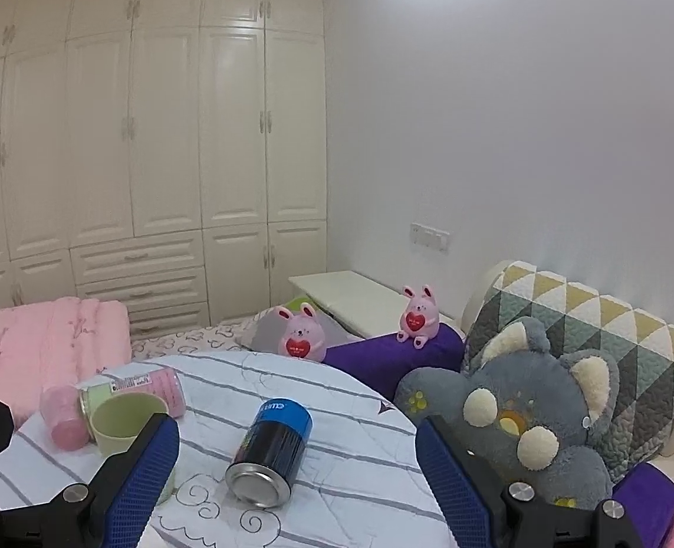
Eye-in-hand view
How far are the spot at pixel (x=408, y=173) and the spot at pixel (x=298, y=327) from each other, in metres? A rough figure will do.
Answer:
1.1 m
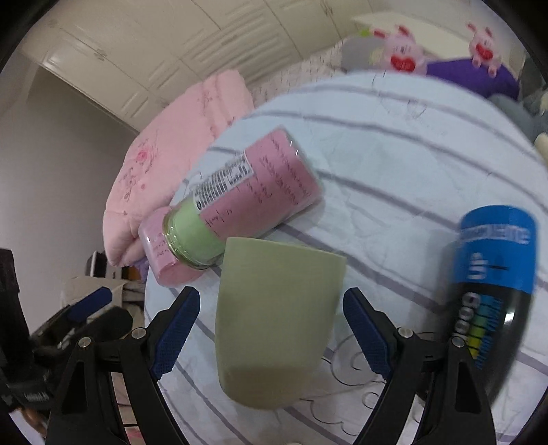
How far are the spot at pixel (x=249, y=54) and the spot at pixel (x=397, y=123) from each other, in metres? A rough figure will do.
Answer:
1.7 m
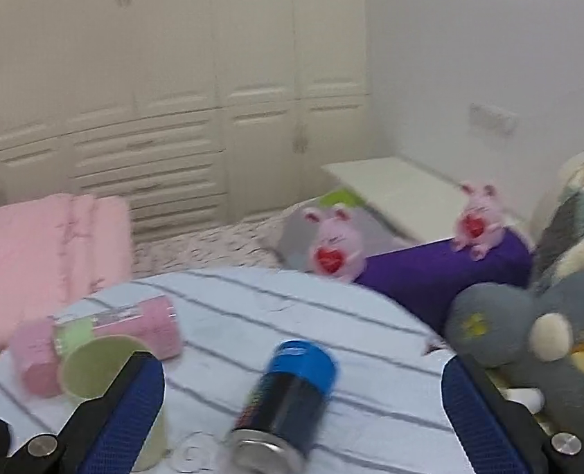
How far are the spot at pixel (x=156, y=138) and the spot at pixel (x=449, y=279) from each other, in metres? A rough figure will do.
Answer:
1.6 m
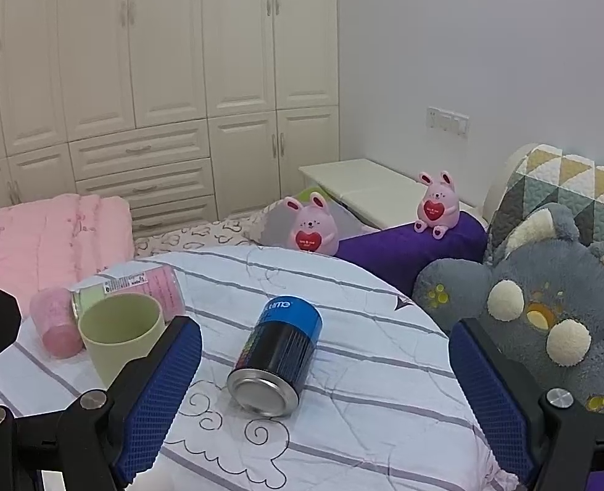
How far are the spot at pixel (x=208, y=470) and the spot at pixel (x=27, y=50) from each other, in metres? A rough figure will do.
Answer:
2.1 m
